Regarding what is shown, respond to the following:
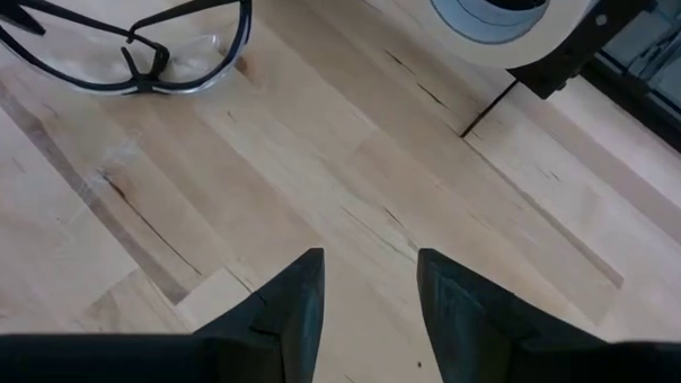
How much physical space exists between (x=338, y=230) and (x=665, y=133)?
29.0 centimetres

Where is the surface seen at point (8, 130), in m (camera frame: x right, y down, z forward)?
(-0.205, -0.038, 0.222)

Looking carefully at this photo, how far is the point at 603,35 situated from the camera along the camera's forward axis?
222 millimetres

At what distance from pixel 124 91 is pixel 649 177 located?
1.301 ft

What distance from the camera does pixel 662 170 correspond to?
293mm

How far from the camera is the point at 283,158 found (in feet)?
0.802

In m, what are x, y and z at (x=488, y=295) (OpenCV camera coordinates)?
(0.030, 0.021, 0.073)

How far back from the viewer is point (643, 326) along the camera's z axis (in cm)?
23.8

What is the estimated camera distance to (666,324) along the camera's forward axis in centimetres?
24.1

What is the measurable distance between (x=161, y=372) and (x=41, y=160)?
9.80 inches

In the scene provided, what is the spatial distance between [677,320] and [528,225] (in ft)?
0.377

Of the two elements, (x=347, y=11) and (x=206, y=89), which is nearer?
(x=206, y=89)

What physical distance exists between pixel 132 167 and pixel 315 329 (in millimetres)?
194

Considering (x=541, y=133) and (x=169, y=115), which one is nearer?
(x=169, y=115)

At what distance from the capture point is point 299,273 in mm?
83

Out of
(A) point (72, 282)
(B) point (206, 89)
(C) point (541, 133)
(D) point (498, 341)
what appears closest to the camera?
(D) point (498, 341)

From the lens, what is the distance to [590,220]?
0.264 metres

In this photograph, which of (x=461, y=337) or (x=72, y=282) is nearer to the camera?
(x=461, y=337)

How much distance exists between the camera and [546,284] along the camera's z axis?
23.9cm

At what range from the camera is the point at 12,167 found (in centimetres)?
21.3

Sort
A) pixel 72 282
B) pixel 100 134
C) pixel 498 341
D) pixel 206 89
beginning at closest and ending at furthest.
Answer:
pixel 498 341
pixel 72 282
pixel 100 134
pixel 206 89

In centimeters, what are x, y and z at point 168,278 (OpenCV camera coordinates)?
(-9.7, 4.9, 20.4)

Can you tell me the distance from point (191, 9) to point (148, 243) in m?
0.140
